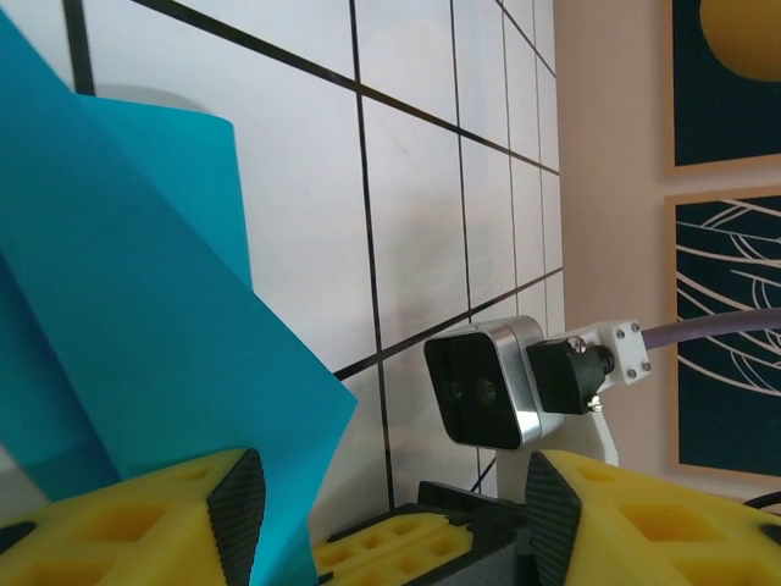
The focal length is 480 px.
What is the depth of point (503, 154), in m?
0.334
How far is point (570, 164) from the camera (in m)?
0.556
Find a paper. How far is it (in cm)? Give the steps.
Location: (183, 369)
Edges: (70, 381), (212, 251)
Size in pixels = sqrt((212 - 70)**2 + (381 - 251)**2) = 193 px
Physical size ~ 3.3 cm
Distance from the camera = focal length * physical size / size in pixels = 480 * 3.3 / 193 = 8.2 cm
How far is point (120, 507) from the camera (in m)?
0.070
